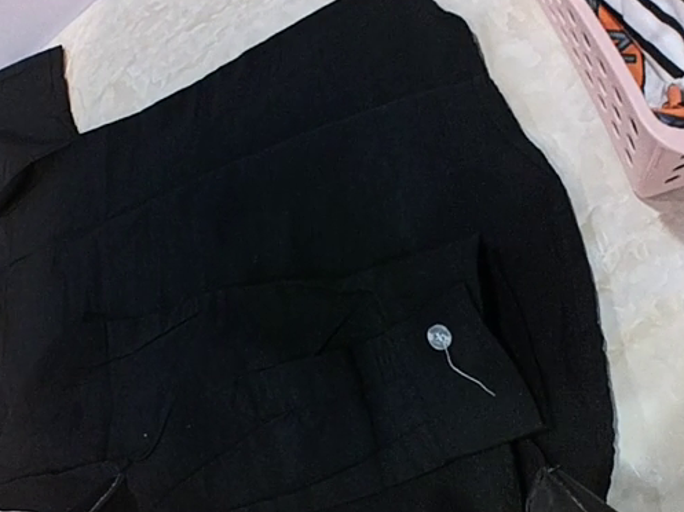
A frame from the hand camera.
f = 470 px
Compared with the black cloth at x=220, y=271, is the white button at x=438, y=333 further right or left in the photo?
right
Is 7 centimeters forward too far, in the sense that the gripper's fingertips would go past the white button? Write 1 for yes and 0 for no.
0
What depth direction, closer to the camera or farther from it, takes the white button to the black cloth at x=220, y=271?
farther
